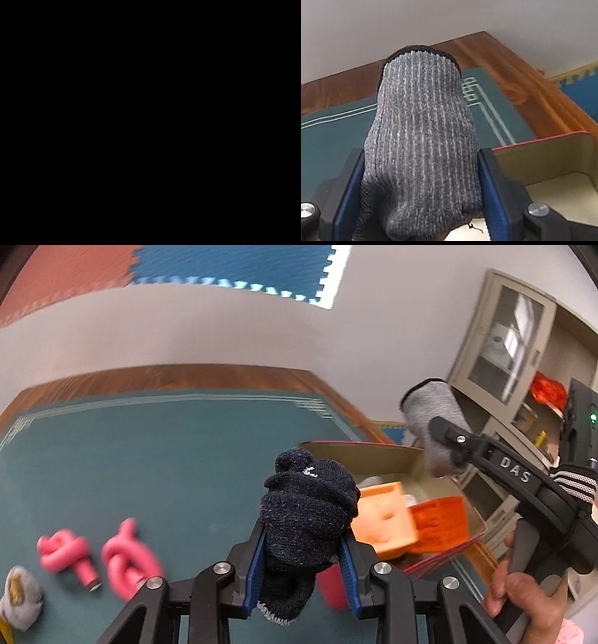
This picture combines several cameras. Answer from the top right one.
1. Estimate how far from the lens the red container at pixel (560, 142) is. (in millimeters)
About 244 mm
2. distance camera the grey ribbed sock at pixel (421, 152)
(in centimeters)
About 9.7 cm
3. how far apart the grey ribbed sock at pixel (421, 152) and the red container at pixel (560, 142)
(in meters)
About 0.184 m
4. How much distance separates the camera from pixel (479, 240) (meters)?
About 0.235 m
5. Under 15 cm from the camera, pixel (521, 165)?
No
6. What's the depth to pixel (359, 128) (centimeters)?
About 42.7 cm
